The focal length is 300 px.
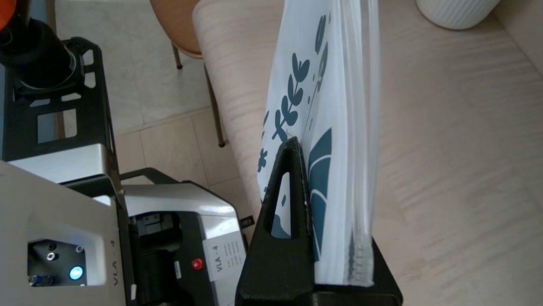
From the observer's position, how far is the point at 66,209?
332 millimetres

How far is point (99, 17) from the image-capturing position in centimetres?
162.2

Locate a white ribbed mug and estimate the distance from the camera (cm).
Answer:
(457, 5), 35.0 cm

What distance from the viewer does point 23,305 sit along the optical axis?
237mm

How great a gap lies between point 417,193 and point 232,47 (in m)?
0.259

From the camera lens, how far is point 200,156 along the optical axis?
1.229m

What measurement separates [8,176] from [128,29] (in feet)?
5.108

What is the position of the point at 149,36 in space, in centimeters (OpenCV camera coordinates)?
(-61.2, -58.8, 153.7)

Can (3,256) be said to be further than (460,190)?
No

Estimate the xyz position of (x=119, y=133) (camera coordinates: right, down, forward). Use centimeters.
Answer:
(-64.9, -8.2, 130.6)

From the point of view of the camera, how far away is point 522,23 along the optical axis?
355 millimetres

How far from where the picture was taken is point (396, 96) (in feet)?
1.092

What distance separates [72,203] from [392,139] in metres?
0.363

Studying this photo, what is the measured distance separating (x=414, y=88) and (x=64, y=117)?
1.795 feet

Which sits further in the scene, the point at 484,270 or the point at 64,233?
the point at 64,233

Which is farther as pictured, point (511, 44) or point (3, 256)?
point (511, 44)

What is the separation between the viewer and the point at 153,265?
0.804 metres

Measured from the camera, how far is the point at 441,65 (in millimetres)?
351
